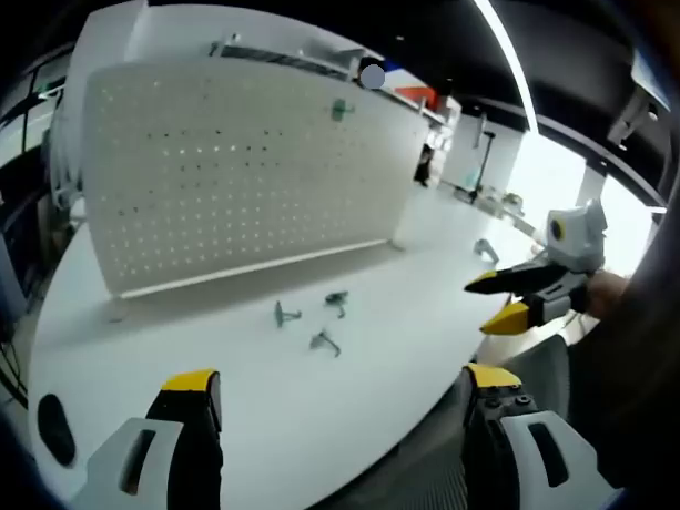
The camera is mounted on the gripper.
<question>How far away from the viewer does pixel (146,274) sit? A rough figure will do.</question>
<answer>295 mm</answer>
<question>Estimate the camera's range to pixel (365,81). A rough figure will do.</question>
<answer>2417 mm</answer>
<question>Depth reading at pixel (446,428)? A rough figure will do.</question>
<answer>222 mm</answer>
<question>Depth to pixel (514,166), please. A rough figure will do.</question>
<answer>3683 mm</answer>
